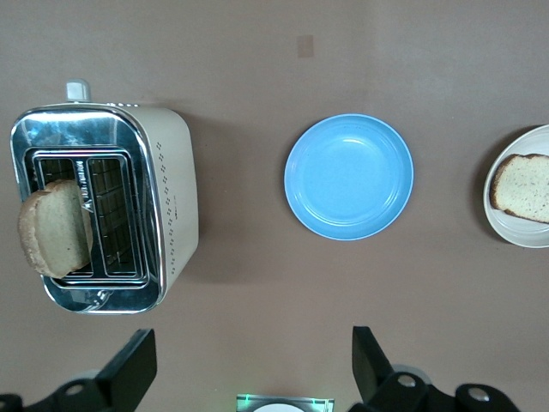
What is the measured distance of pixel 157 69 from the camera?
49.3cm

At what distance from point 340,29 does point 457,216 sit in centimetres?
34.9

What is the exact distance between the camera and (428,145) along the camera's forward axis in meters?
0.517

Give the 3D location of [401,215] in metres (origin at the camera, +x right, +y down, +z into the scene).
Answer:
(0.204, 0.009, 0.548)

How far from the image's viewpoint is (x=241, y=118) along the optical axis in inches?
20.10

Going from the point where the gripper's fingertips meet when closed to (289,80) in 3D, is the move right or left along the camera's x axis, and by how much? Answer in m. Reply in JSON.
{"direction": "right", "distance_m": 0.028}

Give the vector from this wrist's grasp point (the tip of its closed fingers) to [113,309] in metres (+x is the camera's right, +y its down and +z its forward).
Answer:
(-0.189, 0.059, 0.238)

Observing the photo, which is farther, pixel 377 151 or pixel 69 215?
pixel 377 151

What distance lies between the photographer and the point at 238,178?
21.13 inches

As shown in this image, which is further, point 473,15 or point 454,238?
point 454,238

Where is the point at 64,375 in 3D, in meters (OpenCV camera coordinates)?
(-0.421, 0.329, 0.653)

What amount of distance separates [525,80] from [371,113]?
0.754ft

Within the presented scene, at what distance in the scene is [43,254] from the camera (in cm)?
33.8

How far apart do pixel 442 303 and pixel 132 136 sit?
1.856ft

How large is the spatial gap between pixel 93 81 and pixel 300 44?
0.317 meters

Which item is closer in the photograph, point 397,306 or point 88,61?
point 88,61

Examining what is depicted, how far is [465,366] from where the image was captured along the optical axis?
62.8 cm

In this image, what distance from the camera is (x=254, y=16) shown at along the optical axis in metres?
0.471

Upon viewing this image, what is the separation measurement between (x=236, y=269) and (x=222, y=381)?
0.247 meters

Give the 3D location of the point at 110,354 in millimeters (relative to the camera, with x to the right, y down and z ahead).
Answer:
(-323, 279, 637)

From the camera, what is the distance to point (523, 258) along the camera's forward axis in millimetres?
565

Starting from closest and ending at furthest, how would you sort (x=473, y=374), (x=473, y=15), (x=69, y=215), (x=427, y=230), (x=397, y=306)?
(x=69, y=215), (x=473, y=15), (x=427, y=230), (x=397, y=306), (x=473, y=374)

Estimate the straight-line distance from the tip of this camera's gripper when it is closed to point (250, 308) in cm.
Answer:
45.5

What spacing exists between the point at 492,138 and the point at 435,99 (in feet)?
0.367

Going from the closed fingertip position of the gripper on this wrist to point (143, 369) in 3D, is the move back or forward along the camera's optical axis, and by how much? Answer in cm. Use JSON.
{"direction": "back", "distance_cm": 2.9}

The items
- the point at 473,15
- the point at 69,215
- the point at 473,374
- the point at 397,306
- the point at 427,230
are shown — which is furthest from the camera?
the point at 473,374

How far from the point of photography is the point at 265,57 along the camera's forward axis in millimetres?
486
